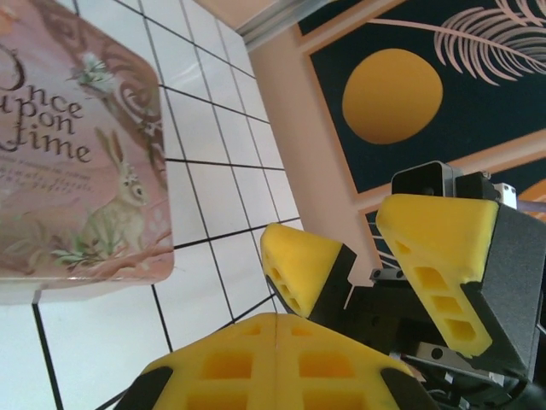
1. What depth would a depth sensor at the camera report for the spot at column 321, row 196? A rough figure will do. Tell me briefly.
Around 705 mm.
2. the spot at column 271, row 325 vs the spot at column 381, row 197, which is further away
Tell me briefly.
The spot at column 381, row 197 is farther.
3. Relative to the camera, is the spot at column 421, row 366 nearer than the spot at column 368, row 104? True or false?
True
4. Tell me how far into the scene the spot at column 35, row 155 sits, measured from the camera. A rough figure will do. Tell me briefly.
172 mm or so.
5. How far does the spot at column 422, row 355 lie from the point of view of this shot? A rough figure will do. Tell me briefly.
Approximately 176 mm.
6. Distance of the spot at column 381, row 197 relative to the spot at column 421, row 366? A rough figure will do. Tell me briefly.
That's roughly 504 mm.
